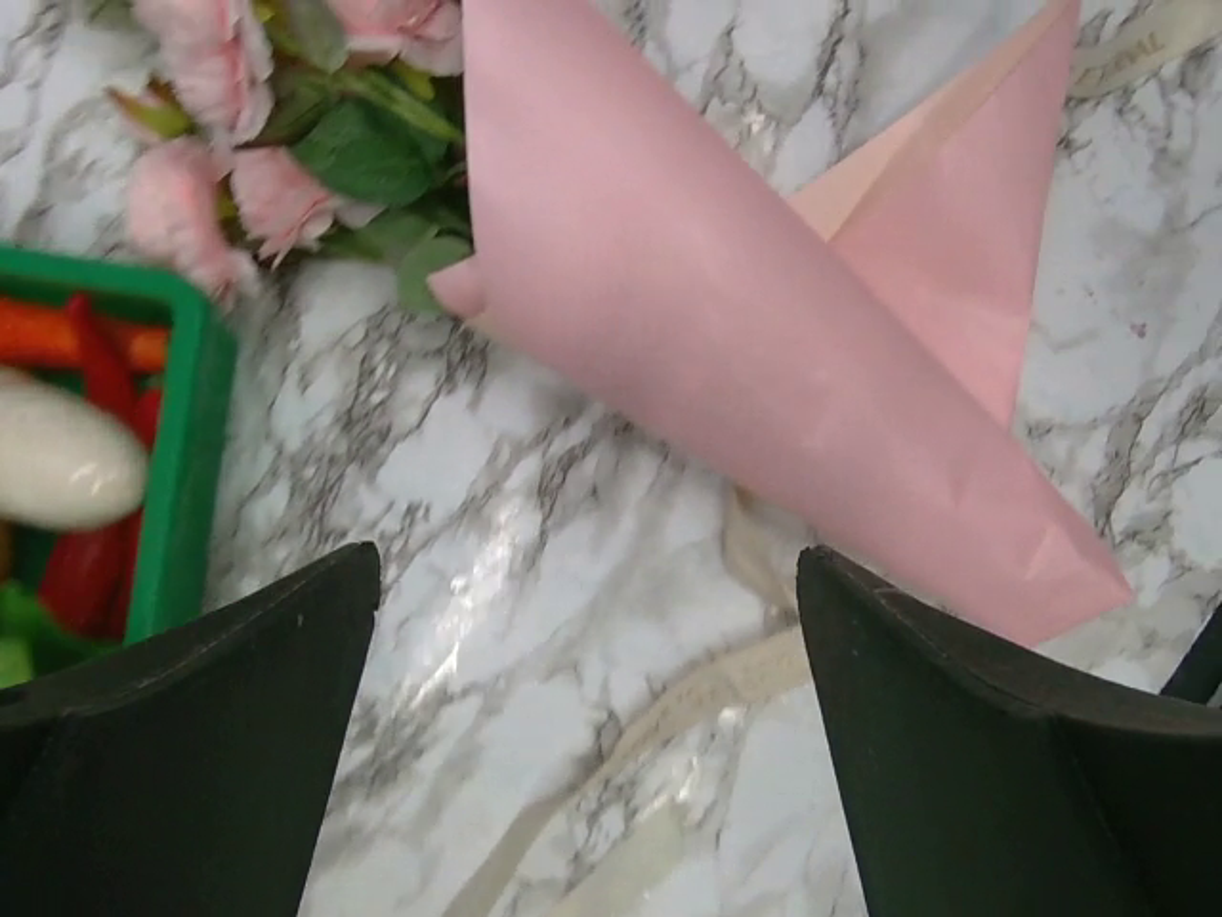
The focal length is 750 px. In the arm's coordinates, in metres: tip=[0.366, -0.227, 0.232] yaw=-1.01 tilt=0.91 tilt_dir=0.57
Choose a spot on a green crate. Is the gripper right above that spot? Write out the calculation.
Green crate: pixel (138, 295)
Spot straight below the gripper: (605, 521)
Gap right in the picture: about -0.184 m
Gap up in the picture: about 0.092 m
Picture right, in the arm's axes = (cos(yaw), sin(yaw)) = (cos(-1.01), sin(-1.01)) = (0.532, -0.847)
Picture up, in the arm's axes = (-sin(yaw), cos(yaw)) = (0.847, 0.532)
Move = gap right * picture right + gap up * picture up = -0.184 * (0.532, -0.847) + 0.092 * (0.847, 0.532) = (-0.020, 0.205) m
Goal = tip + move = (0.366, -0.227) + (-0.020, 0.205) = (0.346, -0.022) m
Length of the move = sqrt((-0.020)^2 + 0.205^2) = 0.206 m
Lined up (within 0.02 m)? 0.206 >= 0.02, so no
